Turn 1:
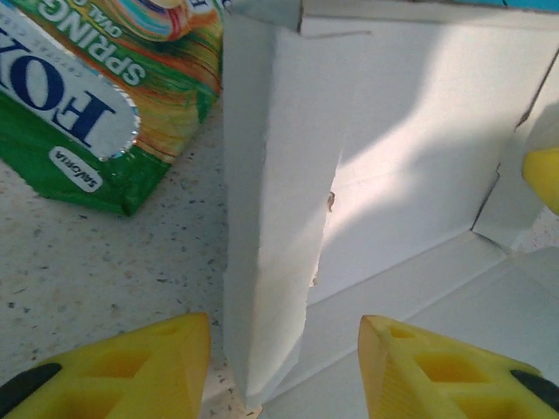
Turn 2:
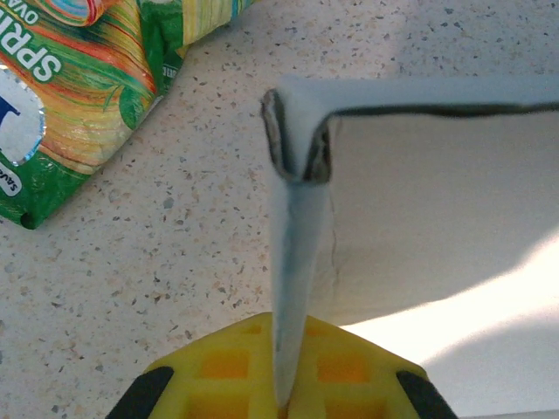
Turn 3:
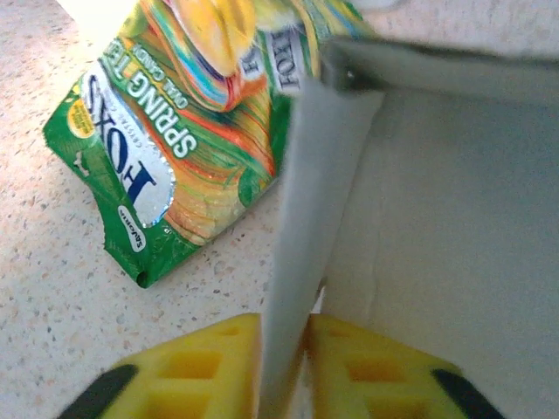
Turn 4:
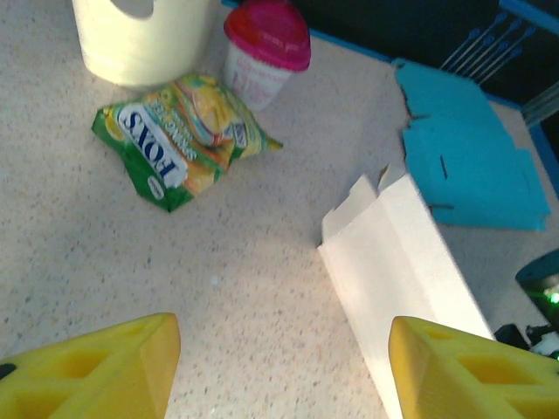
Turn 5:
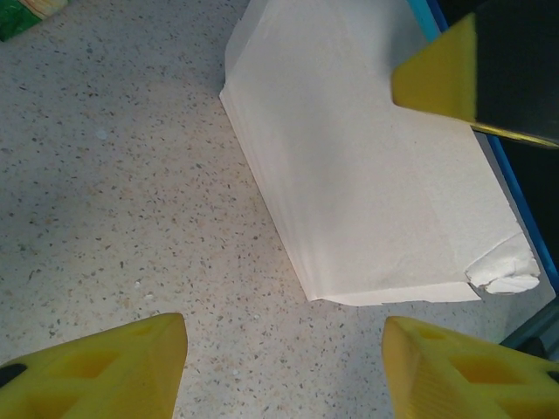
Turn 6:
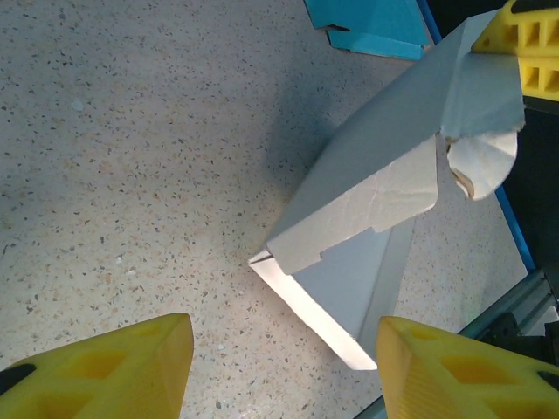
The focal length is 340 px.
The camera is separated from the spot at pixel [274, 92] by 34.8cm.
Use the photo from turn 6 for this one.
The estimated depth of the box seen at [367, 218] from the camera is 18.1cm.
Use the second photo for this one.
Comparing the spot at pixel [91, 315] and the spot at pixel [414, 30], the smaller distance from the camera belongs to the spot at pixel [91, 315].
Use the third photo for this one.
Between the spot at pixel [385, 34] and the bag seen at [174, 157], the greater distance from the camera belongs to the spot at pixel [385, 34].
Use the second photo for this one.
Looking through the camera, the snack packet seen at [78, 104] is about 12.9cm away.
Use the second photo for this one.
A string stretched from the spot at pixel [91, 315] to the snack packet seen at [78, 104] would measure 8.2cm.
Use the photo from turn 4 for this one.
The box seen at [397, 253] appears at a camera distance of 26.1cm.
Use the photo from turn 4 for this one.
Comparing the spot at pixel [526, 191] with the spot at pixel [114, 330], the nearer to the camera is the spot at pixel [114, 330].
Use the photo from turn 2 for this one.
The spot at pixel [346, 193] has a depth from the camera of 13.5cm.
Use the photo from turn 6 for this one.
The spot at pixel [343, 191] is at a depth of 18.6cm.
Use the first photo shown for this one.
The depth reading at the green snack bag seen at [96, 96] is 13.9cm.
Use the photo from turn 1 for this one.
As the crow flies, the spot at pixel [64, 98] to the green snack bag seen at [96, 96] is 1.2cm.
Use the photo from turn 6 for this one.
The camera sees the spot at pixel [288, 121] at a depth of 34.8cm.
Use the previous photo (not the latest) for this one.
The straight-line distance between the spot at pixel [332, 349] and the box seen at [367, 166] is 17.6cm.
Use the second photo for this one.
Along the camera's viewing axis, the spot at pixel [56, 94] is 12.7cm out.
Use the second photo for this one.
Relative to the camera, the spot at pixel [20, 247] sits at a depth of 13.7cm.
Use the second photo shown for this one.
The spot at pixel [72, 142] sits 13.0cm from the camera.
